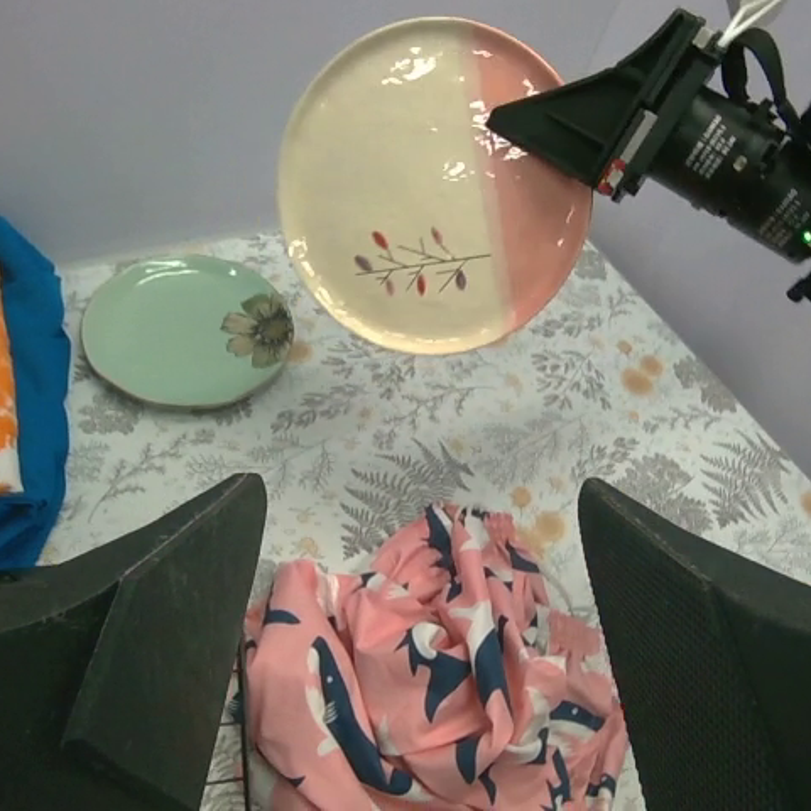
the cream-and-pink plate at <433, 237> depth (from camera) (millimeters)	463
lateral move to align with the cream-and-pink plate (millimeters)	7 to the right
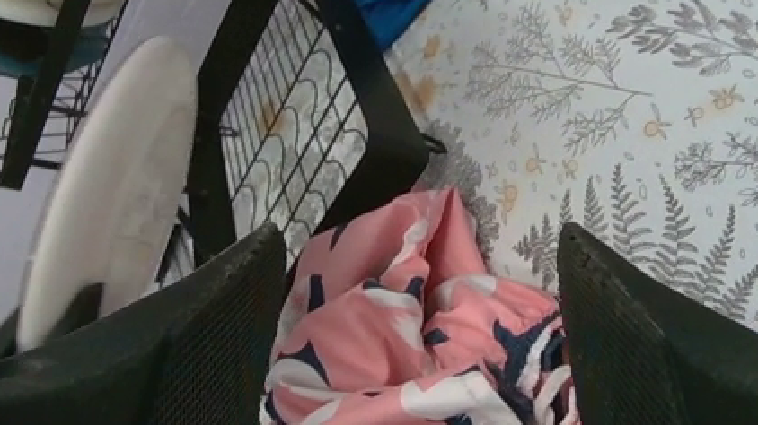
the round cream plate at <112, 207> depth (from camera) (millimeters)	318
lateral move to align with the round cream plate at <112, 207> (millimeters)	141 to the left
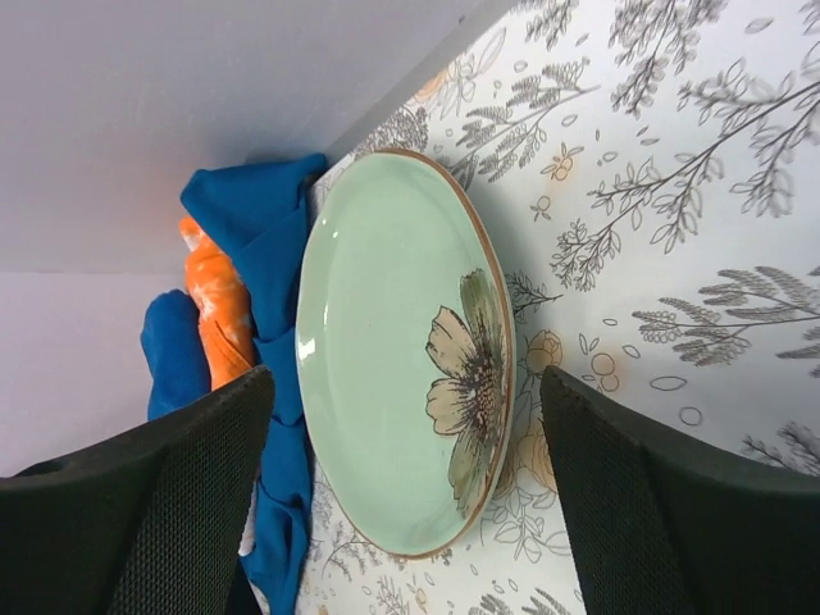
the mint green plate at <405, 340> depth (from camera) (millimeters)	265
